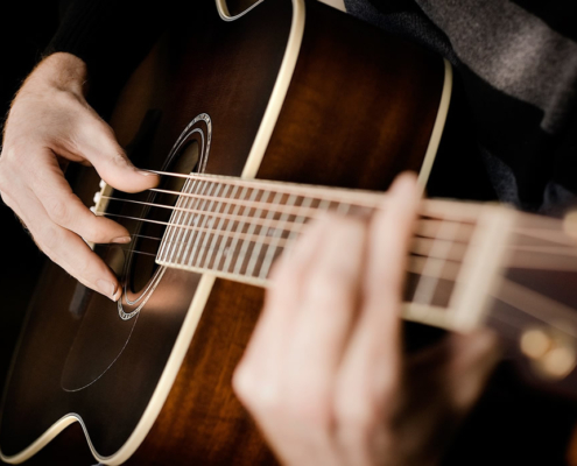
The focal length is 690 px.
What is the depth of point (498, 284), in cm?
22.7
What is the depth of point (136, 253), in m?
0.44
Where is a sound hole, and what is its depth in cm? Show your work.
Location: (159, 218)
Edges: (131, 290), (192, 140)
Span in pixels = √((192 - 131)² + (290 - 140)²) = 162 px
Physical span ≈ 10.2 cm
Distance = focal length · physical span / span in pixels = 690 · 10.2 / 162 = 43.4 cm
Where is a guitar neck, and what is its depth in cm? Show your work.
Location: (286, 210)
Edges: (174, 217), (502, 262)
Span in pixels = √((502 - 174)² + (262 - 217)²) = 331 px
Physical span ≈ 14.0 cm
Distance = focal length · physical span / span in pixels = 690 · 14.0 / 331 = 29.2 cm
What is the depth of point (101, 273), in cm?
42.2
